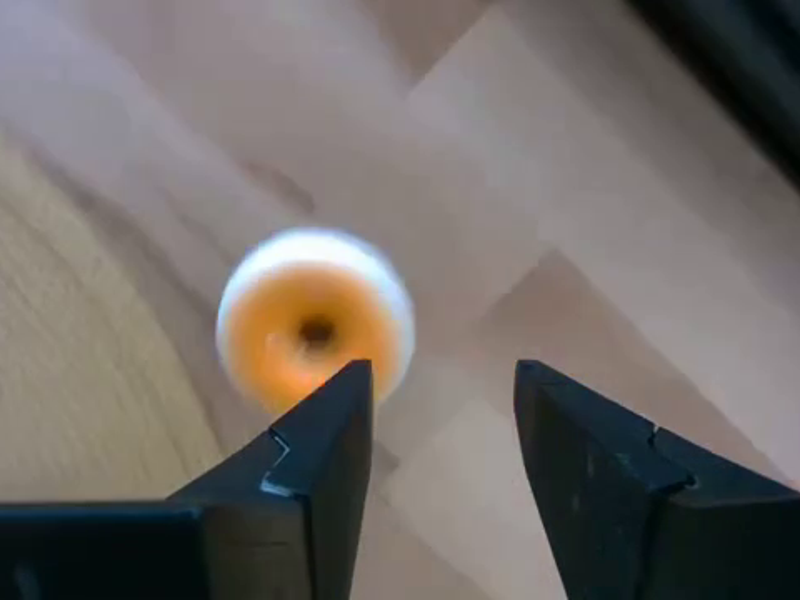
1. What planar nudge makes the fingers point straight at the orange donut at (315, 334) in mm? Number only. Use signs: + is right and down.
[-31, -2]
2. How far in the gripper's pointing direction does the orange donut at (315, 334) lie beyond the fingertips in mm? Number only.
22
